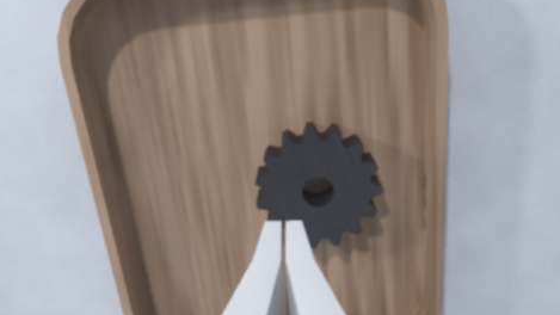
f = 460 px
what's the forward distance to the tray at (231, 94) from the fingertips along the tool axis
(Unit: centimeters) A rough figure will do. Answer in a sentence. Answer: Measured along the approach axis, the fingertips are short of the tray by 8cm.
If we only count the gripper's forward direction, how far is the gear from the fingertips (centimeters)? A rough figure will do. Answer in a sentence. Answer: Counting only the direction the gripper points, the gear is ahead of the jaw tips by 6cm.
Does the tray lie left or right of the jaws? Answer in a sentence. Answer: To reach the tray, the hand has to go left.
